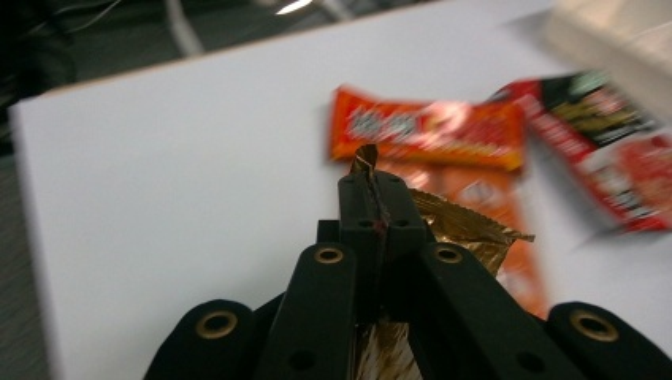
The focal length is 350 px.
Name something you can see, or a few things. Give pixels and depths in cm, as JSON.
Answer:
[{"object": "crinkled gold foil", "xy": [463, 228], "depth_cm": 13.3}]

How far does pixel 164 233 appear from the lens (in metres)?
0.256

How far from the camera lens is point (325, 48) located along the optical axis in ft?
1.403

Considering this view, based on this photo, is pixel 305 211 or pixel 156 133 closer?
pixel 305 211

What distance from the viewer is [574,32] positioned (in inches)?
17.02

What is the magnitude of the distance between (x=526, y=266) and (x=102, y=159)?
0.349 meters

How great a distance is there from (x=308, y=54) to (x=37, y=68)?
4.699 feet

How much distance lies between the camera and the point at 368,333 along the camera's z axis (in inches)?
3.52

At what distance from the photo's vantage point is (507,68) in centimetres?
43.5

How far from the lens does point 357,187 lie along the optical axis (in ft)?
0.339

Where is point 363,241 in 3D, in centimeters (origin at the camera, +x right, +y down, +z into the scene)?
(0.6, 1.2, 8.1)

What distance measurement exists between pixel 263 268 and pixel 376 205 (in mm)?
175

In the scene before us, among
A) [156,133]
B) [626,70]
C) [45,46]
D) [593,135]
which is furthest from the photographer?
[45,46]

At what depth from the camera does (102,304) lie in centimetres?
22.1

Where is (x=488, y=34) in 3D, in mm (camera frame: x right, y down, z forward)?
(216, -222, 485)

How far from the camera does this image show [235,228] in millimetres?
264

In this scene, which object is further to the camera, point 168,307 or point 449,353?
point 168,307

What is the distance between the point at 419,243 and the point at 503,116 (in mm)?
313
